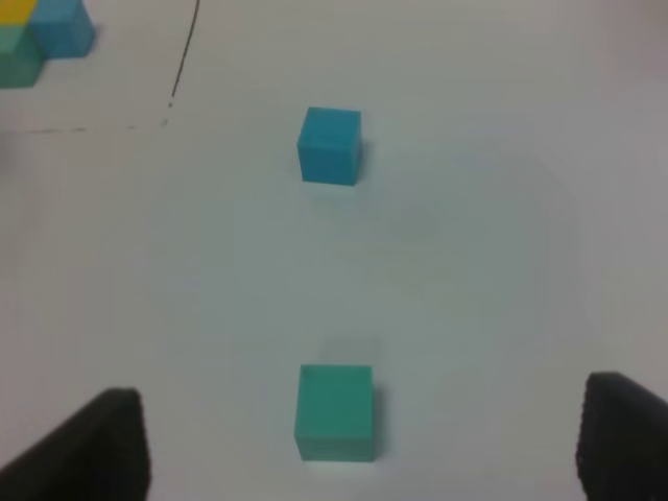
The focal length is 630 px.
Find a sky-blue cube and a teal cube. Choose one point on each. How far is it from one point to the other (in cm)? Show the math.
Sky-blue cube: at (331, 144), depth ~ 42.6 cm
Teal cube: at (334, 412), depth ~ 31.3 cm
Gap in the image plane ~ 15.1 cm
Depth gap = 42.6 - 31.3 = 11.3 cm
Total distance = sqrt(gap in the image plane**2 + depth gap**2) = sqrt(15.1**2 + 11.3**2) = 18.9 cm
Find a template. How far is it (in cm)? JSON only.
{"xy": [42, 36], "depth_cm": 52.5}
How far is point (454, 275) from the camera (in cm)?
40.7
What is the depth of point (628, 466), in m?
0.101
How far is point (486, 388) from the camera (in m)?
0.358
